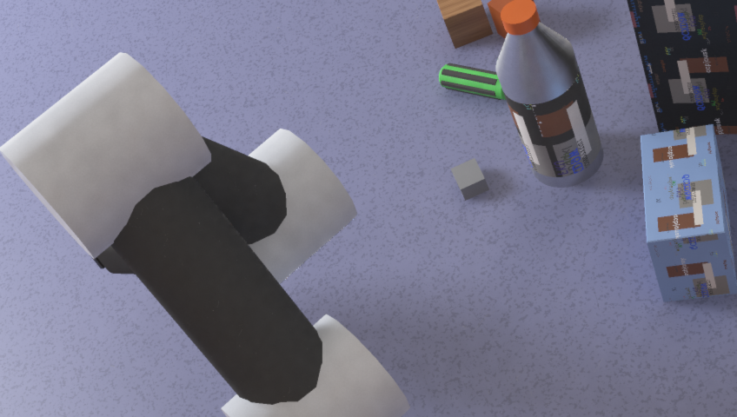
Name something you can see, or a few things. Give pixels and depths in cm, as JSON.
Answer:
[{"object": "block", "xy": [469, 179], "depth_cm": 115.5}, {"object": "screwdriver", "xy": [471, 81], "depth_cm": 123.0}]

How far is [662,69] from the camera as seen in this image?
3.490ft

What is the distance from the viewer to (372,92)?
51.30 inches

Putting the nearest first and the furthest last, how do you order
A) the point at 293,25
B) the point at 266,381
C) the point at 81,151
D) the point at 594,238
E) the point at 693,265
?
1. the point at 81,151
2. the point at 266,381
3. the point at 693,265
4. the point at 594,238
5. the point at 293,25

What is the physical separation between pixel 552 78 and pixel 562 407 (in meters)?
0.27

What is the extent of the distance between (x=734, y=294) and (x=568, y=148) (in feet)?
0.64

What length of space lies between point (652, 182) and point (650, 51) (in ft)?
0.42

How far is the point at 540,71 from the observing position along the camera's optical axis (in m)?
1.03

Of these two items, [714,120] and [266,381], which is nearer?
[266,381]

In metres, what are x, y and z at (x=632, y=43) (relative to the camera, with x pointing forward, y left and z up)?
(1.220, -0.261, 0.164)

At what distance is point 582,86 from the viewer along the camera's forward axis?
1073 mm

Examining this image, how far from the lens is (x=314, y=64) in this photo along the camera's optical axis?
1365mm

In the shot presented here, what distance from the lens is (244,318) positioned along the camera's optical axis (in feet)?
2.60

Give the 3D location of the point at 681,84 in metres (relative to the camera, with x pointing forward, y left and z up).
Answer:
(1.072, -0.272, 0.108)

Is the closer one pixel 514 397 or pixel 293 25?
pixel 514 397

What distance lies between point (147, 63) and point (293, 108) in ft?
0.78

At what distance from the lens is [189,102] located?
1.40m

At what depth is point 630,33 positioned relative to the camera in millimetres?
1229
